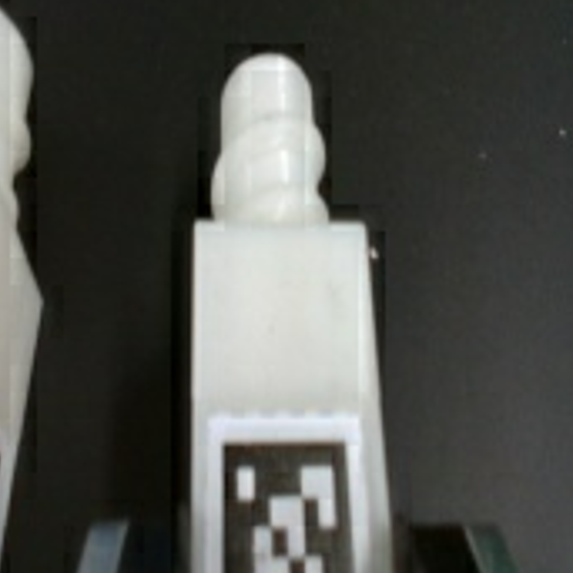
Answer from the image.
<question>Tell me how far into the scene pixel <222, 189> sits, measured from the camera. Answer in centimetres. Answer in JSON.</question>
<answer>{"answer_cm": 8.8}</answer>
<question>closer one? pixel <544, 353> / pixel <266, 216>
Answer in JSON.</question>
<answer>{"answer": "pixel <266, 216>"}</answer>
<question>In terms of depth, which comes first from the camera: pixel <95, 28> or pixel <82, 460>? Answer in JSON.</question>
<answer>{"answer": "pixel <82, 460>"}</answer>
<question>Is pixel <464, 252> at less than 20cm from the camera? Answer in JSON.</question>
<answer>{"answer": true}</answer>
<question>Is pixel <551, 216> nearer than 8cm to the camera or not? Answer in JSON.</question>
<answer>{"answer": false}</answer>
